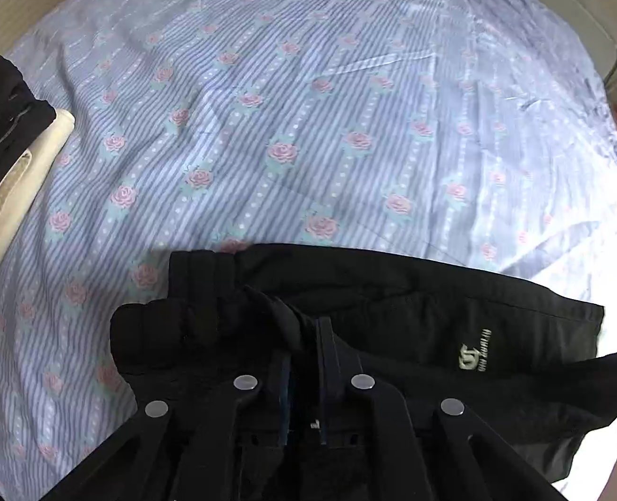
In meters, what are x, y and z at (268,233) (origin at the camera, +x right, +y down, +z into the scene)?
(-0.029, -0.012, 0.209)

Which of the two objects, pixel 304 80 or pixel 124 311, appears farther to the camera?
pixel 304 80

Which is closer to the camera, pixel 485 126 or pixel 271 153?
pixel 271 153

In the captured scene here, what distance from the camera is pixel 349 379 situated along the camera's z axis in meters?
0.08

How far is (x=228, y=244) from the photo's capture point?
7.98 inches

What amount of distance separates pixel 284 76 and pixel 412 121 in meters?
0.13

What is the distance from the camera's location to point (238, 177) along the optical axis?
0.21 metres

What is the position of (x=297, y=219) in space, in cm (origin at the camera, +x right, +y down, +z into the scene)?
(-0.8, -2.3, 21.4)

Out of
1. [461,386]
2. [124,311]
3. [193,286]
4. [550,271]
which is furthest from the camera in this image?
[550,271]

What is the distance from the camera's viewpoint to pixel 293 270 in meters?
0.18

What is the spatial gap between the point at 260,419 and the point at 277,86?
0.26 m

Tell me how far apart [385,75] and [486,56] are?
255 mm

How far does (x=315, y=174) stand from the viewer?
8.81 inches

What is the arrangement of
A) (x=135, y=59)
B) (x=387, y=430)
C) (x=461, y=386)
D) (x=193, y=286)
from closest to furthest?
(x=387, y=430) < (x=193, y=286) < (x=461, y=386) < (x=135, y=59)

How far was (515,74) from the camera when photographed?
0.34m

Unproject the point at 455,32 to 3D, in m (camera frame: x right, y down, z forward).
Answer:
(0.241, -0.357, 0.328)

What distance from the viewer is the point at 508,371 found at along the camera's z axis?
0.659ft

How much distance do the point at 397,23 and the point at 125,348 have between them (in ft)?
1.53

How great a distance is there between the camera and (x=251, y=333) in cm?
15.0

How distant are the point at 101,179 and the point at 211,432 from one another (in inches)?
9.24

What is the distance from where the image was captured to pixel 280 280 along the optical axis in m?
0.17

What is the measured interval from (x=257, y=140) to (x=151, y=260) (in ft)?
0.41
